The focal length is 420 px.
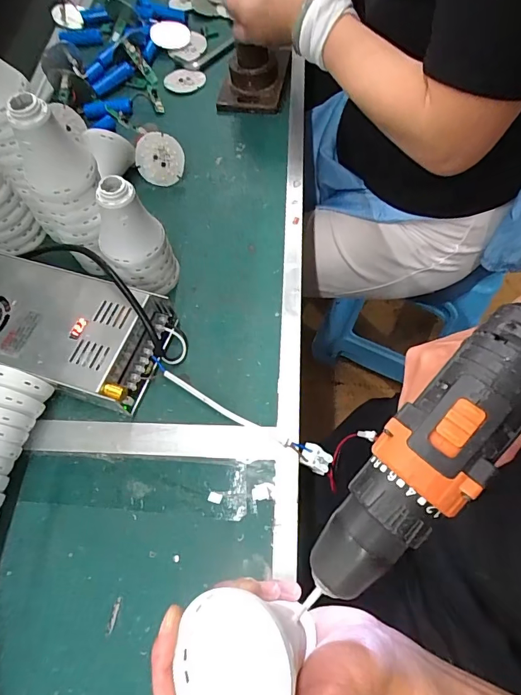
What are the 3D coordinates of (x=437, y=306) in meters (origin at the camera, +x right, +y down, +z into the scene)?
(0.354, -0.082, 0.847)

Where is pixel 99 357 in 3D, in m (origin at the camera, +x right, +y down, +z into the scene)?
(-0.150, 0.010, 0.395)

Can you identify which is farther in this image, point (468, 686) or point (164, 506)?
point (164, 506)

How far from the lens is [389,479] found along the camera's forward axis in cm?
21.8

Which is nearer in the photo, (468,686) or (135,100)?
(468,686)

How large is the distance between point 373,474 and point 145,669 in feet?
0.839

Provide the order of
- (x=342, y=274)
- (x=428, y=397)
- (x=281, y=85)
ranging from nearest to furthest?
1. (x=428, y=397)
2. (x=281, y=85)
3. (x=342, y=274)

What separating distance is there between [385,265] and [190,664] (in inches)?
23.79

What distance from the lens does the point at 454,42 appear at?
0.507 m

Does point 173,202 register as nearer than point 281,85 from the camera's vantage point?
Yes

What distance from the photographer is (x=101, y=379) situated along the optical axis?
386 mm

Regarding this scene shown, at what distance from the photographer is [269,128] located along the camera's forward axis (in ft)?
1.919

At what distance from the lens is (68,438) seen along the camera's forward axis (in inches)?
16.13

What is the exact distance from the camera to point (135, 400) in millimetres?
412

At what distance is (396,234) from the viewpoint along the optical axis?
0.649m

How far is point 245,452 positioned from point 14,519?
21.5cm

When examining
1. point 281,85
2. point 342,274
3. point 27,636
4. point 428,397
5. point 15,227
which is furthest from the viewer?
point 342,274

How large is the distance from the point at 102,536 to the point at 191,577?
0.087 m

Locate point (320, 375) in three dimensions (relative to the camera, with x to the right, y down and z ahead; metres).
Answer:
(0.166, 0.077, 1.177)

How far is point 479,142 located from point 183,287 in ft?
1.146

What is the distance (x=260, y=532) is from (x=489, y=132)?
451 mm

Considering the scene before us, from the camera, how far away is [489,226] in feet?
2.072

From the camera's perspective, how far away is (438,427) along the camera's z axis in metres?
0.214
